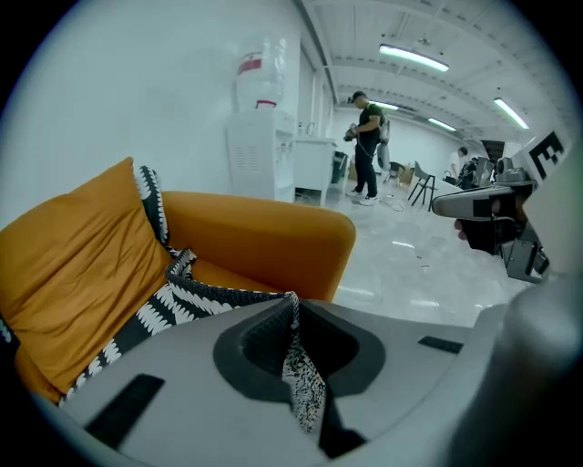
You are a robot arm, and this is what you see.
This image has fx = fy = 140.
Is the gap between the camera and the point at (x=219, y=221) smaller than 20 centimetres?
no
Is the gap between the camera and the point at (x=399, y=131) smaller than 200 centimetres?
no
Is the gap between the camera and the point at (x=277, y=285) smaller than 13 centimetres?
no
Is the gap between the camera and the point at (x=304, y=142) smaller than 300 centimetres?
yes
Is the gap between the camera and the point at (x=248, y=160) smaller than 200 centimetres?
yes
